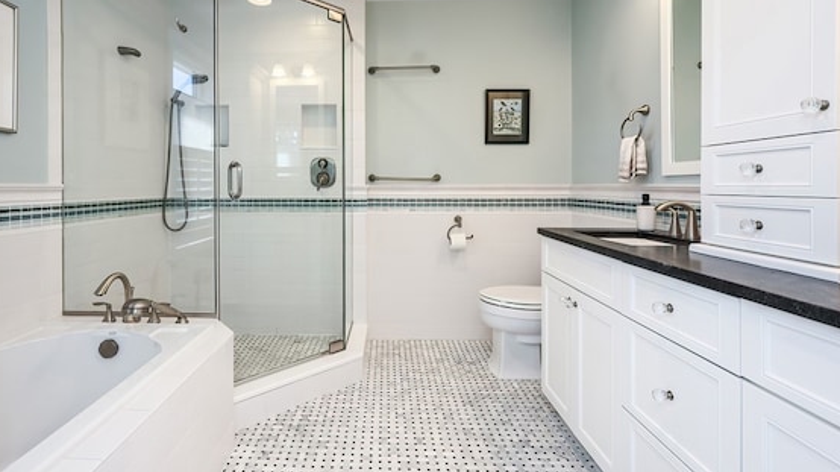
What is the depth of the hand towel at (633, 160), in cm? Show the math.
Opposite edges: (632, 135), (632, 179)
True size: about 21.4 cm
Size in the image = 179 - 135 = 44 px
Focal length: about 420 px
Distance = focal length * true size / size in the image = 420 * 21.4 / 44 = 204.3 cm
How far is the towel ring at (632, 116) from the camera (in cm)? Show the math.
Opposite edges: (619, 132), (650, 106)
True size: about 20.6 cm
Size in the image = sqrt((650 - 619)^2 + (132 - 106)^2) = 40 px
Distance = focal length * true size / size in the image = 420 * 20.6 / 40 = 216.3 cm
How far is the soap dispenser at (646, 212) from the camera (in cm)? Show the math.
Opposite edges: (645, 193), (645, 231)
True size: about 17.0 cm
Size in the image = 231 - 193 = 38 px
Distance = focal length * true size / size in the image = 420 * 17.0 / 38 = 187.9 cm
